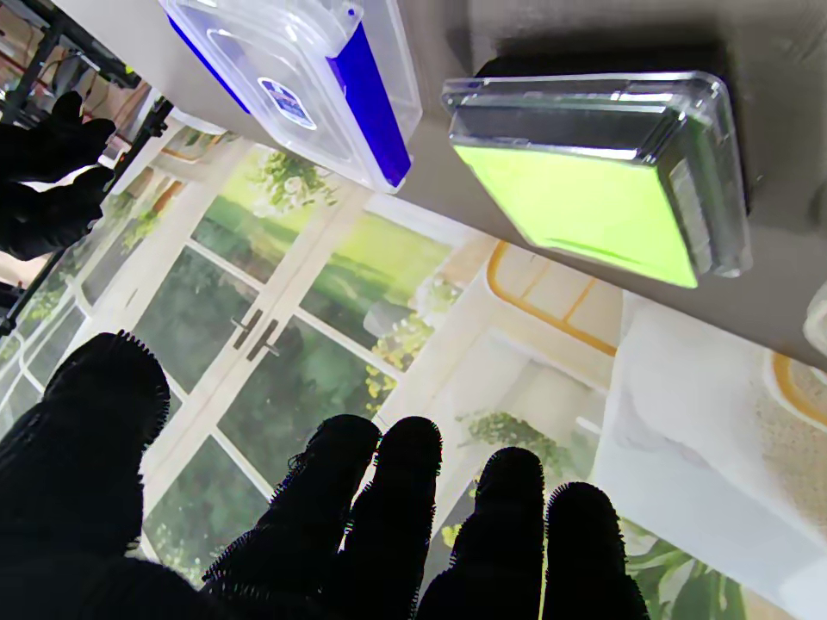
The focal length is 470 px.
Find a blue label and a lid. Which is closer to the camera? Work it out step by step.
Blue label: at (289, 104), depth ≈ 34.0 cm
Lid: at (614, 136), depth ≈ 22.0 cm
Comparison: 22.0 < 34.0
Closer to the camera: lid
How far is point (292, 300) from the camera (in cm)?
68.3
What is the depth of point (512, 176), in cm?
29.0
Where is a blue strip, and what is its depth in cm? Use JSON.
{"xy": [353, 65], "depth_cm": 26.8}
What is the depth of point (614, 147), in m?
0.221
